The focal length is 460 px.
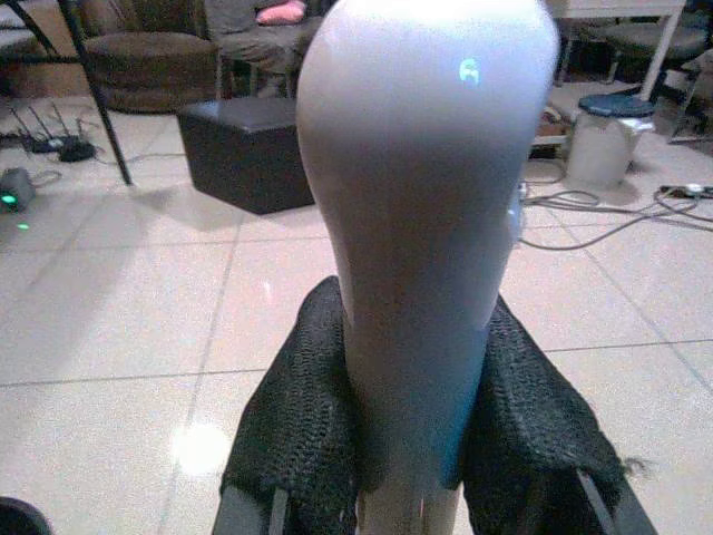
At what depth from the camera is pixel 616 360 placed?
0.943 m

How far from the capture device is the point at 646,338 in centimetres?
99.5

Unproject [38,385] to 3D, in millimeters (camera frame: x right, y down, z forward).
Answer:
(-644, 233, 909)

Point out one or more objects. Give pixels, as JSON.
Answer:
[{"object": "broom handle", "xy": [425, 223]}]

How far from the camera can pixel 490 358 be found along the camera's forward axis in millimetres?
65

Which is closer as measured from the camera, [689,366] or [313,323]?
[313,323]

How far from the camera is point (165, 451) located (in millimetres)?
791

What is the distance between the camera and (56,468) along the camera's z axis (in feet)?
2.531

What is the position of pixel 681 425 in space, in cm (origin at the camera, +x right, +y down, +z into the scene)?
(58.3, 28.4, 82.6)

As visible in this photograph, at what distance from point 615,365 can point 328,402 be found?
103.9 centimetres

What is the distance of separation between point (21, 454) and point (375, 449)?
98.5 cm

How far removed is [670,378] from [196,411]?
930 millimetres

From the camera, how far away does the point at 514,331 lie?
0.229 feet

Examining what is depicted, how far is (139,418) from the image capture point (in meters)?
0.845

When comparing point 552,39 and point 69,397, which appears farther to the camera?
point 69,397

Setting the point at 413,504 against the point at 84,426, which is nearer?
the point at 413,504

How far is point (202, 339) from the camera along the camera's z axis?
1.002 meters
